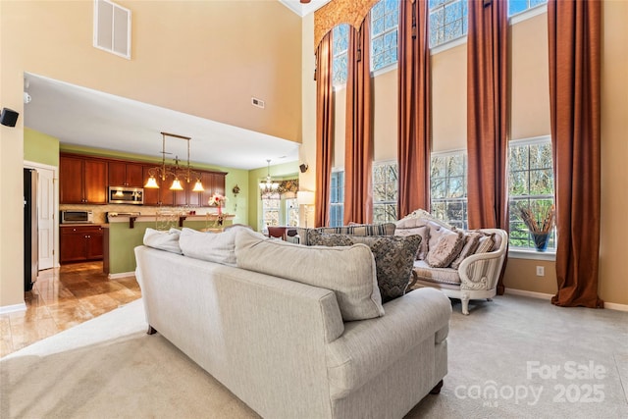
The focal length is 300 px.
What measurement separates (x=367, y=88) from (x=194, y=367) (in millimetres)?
5049

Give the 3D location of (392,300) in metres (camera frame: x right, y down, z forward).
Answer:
(0.40, 0.46, 1.52)

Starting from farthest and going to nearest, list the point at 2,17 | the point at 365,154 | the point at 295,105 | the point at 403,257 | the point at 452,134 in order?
the point at 295,105
the point at 365,154
the point at 452,134
the point at 2,17
the point at 403,257

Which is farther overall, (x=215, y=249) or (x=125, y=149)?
(x=125, y=149)

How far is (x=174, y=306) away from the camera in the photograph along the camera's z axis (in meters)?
2.12

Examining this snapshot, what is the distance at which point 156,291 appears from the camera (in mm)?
2377

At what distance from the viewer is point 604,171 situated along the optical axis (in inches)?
133

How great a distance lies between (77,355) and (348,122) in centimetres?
505

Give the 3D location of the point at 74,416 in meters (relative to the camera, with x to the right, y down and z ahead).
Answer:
(-1.28, 1.10, 1.59)

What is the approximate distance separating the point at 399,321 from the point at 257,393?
2.54 feet

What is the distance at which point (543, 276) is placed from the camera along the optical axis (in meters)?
3.76

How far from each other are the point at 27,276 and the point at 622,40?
781 cm

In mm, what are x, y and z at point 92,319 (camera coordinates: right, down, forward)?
(-2261, 1123, 3049)

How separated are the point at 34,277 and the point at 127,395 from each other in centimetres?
385

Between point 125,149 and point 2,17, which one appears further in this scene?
point 125,149

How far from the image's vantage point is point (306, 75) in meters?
6.55

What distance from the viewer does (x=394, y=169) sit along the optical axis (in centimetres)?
531

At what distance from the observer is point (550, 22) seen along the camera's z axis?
142 inches

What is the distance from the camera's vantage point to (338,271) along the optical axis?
3.98ft

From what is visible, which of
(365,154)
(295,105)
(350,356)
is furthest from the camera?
(295,105)

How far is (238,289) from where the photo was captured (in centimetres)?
143

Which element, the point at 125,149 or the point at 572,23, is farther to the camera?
the point at 125,149

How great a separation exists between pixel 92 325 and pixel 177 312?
1470mm
